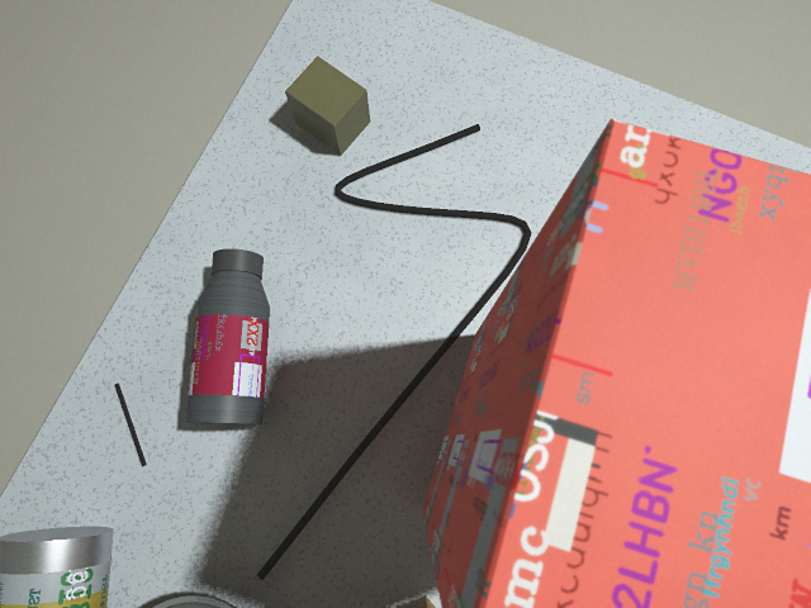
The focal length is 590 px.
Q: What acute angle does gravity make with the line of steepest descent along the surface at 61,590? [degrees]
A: 52 deg.
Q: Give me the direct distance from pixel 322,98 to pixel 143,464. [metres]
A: 0.247 m.
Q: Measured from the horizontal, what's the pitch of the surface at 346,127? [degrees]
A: 90 deg.
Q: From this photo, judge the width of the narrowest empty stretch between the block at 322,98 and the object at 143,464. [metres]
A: 0.203 m.
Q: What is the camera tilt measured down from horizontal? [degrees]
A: 77 deg.
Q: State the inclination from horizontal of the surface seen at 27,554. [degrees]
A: 2 deg.
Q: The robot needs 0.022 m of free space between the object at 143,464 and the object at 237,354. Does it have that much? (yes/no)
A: Yes.
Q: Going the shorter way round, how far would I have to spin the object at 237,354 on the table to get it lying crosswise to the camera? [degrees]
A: 89 deg.
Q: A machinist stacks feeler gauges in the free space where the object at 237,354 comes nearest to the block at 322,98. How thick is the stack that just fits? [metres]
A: 0.090 m.
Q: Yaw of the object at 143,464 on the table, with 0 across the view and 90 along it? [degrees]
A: 66 deg.
